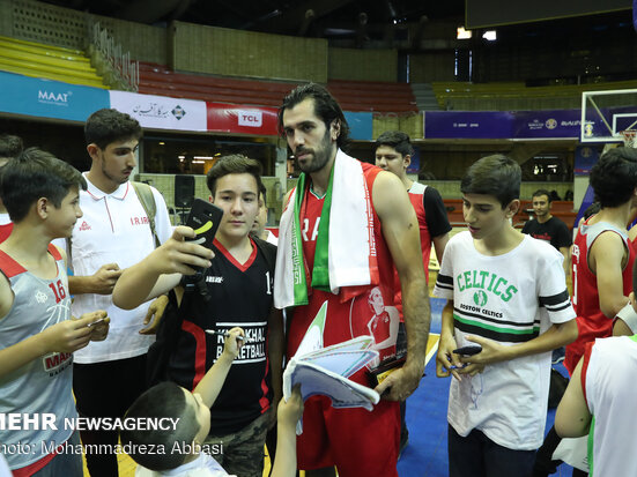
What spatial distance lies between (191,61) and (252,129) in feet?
15.5

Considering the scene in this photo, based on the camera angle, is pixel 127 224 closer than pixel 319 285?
No

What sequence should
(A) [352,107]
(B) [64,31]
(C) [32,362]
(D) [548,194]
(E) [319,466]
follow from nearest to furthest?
(C) [32,362] → (E) [319,466] → (D) [548,194] → (B) [64,31] → (A) [352,107]

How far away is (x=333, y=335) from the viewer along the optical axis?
1.87 metres

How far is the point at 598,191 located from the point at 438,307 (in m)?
5.01

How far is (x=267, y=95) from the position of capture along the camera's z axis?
17.7 meters

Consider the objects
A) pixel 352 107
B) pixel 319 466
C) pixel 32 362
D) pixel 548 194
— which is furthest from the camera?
pixel 352 107

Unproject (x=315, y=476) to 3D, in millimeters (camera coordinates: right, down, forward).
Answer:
(-15, 1040, 2012)

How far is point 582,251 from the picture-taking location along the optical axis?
8.19 ft

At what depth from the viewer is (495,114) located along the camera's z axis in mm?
17473

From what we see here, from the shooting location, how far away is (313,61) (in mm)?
19454

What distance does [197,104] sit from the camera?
1396 centimetres

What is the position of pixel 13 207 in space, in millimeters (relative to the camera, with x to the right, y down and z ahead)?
(-1101, -113, 1669)

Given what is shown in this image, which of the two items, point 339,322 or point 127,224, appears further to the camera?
point 127,224

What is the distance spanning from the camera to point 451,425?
6.88 ft

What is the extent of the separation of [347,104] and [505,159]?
1770 centimetres

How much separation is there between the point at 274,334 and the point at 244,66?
18063 mm

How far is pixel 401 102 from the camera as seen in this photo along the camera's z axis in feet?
66.6

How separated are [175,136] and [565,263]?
13174 millimetres

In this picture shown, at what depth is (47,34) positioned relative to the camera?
1452 cm

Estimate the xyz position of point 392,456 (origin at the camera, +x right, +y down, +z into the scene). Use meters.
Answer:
(0.30, 0.88, 1.86)

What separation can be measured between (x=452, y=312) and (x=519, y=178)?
70 centimetres

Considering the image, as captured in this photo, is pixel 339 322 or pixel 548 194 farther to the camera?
pixel 548 194
